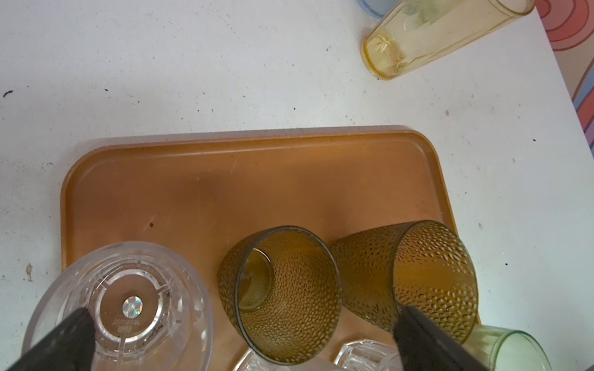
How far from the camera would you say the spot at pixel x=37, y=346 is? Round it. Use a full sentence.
The spot at pixel x=37, y=346 is at a depth of 7 cm.
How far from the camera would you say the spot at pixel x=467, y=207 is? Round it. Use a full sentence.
The spot at pixel x=467, y=207 is at a depth of 42 cm.
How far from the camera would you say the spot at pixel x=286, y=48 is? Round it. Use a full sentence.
The spot at pixel x=286, y=48 is at a depth of 33 cm.
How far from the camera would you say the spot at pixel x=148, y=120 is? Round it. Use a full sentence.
The spot at pixel x=148, y=120 is at a depth of 24 cm.
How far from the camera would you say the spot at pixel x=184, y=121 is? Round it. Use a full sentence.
The spot at pixel x=184, y=121 is at a depth of 26 cm.
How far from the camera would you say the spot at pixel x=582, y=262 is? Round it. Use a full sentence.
The spot at pixel x=582, y=262 is at a depth of 52 cm.
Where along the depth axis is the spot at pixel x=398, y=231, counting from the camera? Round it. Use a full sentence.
From the lens, the spot at pixel x=398, y=231 is about 23 cm away.
